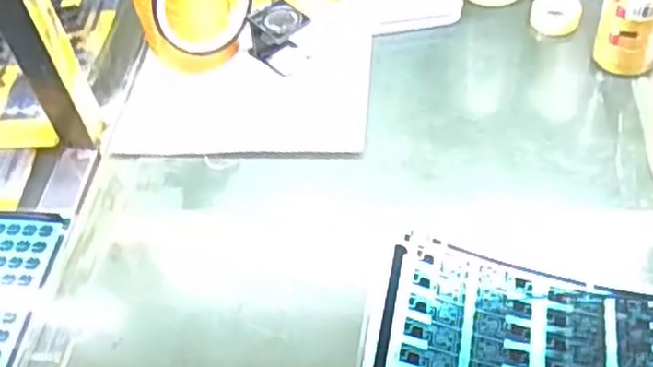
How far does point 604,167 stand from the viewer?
21.37 inches

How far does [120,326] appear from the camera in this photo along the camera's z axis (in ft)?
1.607

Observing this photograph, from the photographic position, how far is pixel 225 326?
0.479 m

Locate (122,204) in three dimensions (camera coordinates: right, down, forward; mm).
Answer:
(-163, 17, 564)

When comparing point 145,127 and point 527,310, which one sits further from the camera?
point 145,127

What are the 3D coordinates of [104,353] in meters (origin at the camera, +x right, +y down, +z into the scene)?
(-0.149, 0.114, 0.476)

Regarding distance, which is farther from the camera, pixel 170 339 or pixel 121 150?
pixel 121 150

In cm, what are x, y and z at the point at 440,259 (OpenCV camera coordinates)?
(7.3, 4.9, 45.4)

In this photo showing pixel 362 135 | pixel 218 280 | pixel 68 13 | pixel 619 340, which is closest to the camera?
pixel 619 340

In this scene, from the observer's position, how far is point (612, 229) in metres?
0.509

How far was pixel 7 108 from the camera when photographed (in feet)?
2.098

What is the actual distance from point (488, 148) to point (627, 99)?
0.137 metres

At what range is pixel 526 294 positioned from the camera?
458mm

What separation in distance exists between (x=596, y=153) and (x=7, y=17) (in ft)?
1.454

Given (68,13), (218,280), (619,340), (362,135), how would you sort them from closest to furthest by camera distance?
(619,340), (218,280), (362,135), (68,13)

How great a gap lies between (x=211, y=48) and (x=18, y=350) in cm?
29.0

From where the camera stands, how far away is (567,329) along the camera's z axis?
1.477 ft

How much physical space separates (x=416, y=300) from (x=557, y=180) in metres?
0.173

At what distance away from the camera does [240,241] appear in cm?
52.4

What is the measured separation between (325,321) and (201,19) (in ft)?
0.933

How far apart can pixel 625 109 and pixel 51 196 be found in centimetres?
47.3

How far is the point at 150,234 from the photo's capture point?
21.25 inches

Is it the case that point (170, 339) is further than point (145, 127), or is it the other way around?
point (145, 127)
